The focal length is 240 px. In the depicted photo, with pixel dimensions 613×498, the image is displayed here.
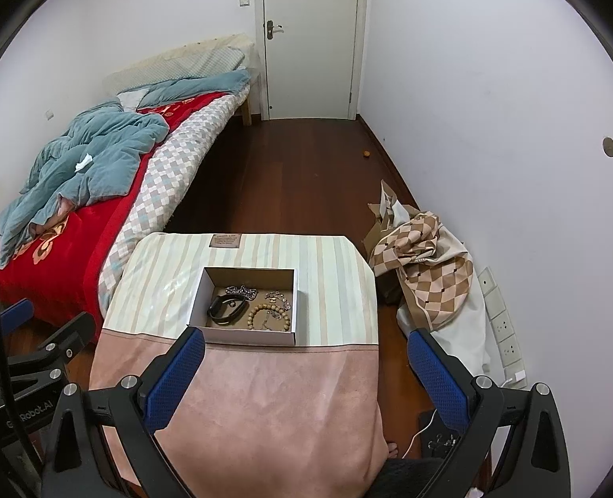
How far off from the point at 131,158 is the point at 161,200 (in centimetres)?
24.1

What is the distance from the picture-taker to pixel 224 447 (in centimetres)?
28.4

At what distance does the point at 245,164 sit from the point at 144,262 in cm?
126.7

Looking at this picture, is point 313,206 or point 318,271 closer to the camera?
point 318,271

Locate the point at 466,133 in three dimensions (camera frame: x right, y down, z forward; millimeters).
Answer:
(625, -460, 731)

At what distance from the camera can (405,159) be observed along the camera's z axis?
135.1 cm

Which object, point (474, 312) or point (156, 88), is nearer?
point (474, 312)

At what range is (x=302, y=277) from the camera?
50.4 cm

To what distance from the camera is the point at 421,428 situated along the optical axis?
23.83 inches

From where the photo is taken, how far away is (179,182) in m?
0.76

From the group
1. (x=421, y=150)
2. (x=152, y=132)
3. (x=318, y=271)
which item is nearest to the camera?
(x=318, y=271)

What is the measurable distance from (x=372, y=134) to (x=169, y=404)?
2.15 m

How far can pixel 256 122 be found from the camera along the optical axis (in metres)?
2.15

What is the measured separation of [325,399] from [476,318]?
2.105 feet

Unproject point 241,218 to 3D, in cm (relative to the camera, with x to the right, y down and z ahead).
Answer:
(-34.6, -16.3, 126.5)

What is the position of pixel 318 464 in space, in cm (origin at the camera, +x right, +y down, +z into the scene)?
(2.0, 34.0, 27.4)

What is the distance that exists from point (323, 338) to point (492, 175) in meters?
0.77

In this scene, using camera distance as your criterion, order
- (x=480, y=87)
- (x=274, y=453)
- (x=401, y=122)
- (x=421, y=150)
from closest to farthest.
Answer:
(x=274, y=453) → (x=480, y=87) → (x=421, y=150) → (x=401, y=122)

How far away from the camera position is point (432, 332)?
704 millimetres

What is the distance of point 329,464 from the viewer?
10.80 inches

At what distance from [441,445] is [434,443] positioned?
29 mm

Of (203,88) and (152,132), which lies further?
(203,88)

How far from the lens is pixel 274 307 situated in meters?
0.45
